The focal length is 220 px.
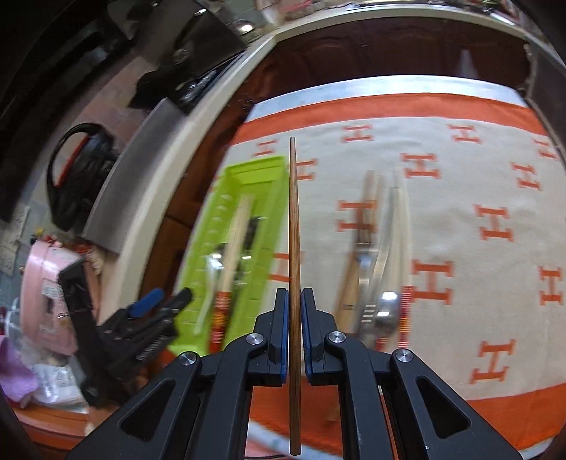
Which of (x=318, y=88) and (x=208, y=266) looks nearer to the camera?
(x=208, y=266)

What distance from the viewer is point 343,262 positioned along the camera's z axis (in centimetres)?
23.8

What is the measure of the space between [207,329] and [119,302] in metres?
0.178

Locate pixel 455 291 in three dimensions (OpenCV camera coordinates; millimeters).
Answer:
(164, 49, 170)

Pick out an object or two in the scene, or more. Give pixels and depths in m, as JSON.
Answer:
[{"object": "single dark wooden chopstick", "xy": [294, 248], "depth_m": 0.137}, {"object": "green tray", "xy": [272, 198], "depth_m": 0.262}, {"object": "orange-and-cream cloth", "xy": [460, 198], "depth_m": 0.197}]

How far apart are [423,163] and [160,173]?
0.452m

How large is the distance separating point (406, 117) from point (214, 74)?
68.4 cm

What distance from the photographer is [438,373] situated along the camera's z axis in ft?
0.481

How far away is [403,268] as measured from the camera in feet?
0.673

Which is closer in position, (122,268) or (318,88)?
(122,268)

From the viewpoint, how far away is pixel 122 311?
19.7 centimetres

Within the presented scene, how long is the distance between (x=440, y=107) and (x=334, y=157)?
0.219m

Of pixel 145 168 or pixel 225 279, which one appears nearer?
pixel 225 279

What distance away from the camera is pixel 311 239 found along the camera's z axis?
10.52 inches

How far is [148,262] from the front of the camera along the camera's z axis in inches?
13.88

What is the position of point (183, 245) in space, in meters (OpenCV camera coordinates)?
(-0.236, 0.006, 0.428)

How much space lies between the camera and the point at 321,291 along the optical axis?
23.7cm

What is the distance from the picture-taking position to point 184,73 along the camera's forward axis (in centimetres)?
48.8
